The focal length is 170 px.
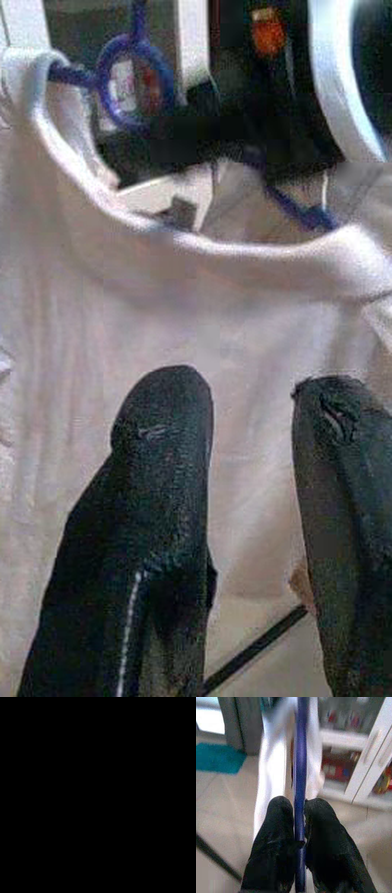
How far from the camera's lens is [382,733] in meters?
0.642

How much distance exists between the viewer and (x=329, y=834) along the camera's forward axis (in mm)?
66

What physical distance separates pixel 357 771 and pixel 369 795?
19.6 cm

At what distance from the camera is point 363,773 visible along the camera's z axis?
0.808 meters

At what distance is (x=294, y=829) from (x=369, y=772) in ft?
2.619

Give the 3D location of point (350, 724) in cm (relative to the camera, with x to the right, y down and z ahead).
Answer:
(24.6, -30.7, 72.3)

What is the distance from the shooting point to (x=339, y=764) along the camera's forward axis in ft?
2.927

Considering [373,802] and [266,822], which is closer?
[266,822]

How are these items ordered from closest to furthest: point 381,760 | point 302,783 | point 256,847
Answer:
point 256,847, point 302,783, point 381,760

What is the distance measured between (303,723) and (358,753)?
0.740 m

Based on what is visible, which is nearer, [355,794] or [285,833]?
[285,833]

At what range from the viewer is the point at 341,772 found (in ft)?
3.065

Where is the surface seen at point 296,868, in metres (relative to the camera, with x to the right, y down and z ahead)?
(0.001, 0.033, 0.074)

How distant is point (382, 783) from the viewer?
85.5 cm

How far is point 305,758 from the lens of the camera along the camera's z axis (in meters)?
0.088

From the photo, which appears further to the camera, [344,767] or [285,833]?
[344,767]

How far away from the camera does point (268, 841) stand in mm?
63

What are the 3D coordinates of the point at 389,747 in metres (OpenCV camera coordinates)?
(0.375, -0.188, 0.664)

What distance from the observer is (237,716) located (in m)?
0.999

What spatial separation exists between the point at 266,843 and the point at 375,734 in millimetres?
721

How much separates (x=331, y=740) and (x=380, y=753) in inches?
8.25

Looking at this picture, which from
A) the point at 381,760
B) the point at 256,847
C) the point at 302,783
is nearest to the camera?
the point at 256,847
